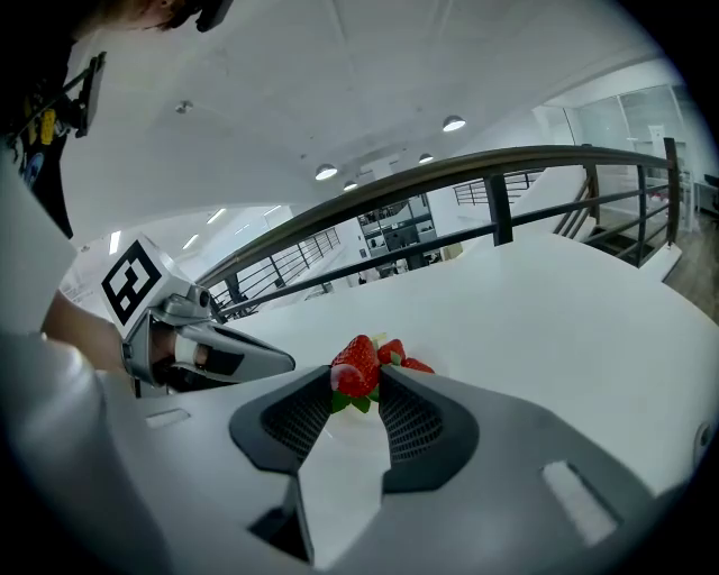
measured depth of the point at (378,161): 17 feet
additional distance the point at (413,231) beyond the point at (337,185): 3 feet
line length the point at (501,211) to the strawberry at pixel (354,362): 2 feet
